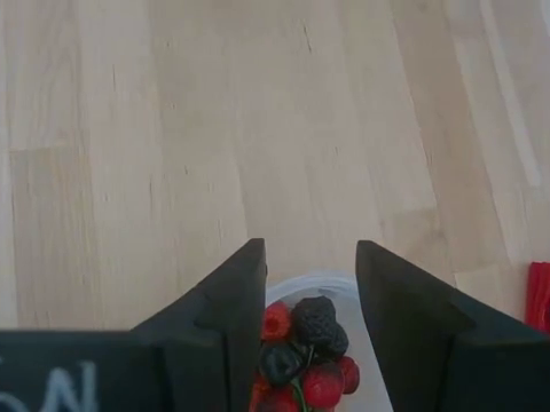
Can you see whether pixel (107, 68) or pixel (81, 355) is farther from the camera?
Pixel (107, 68)
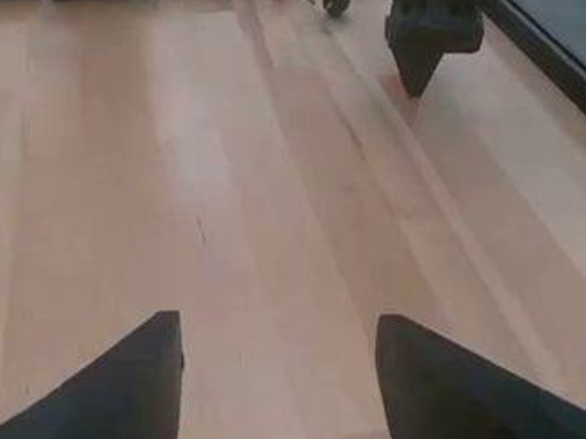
Can you see whether pixel (452, 40) or pixel (490, 385) is farther from the camera?
Pixel (452, 40)
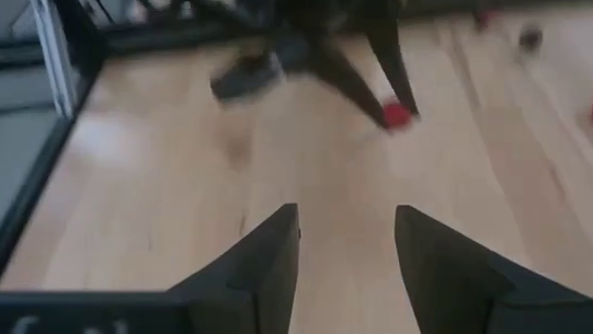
Can you see whether pixel (538, 123) or pixel (462, 318) is farther from the camera?
Pixel (538, 123)
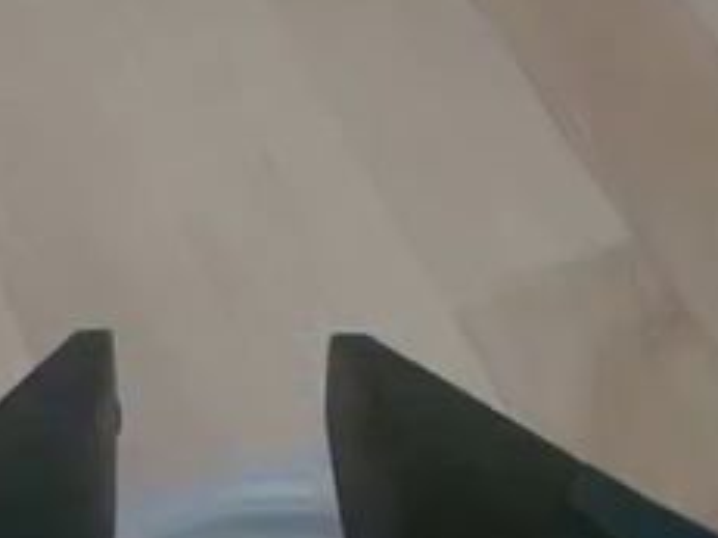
Can you see whether pixel (433, 7) or pixel (172, 421) is farther from the camera?
Pixel (433, 7)
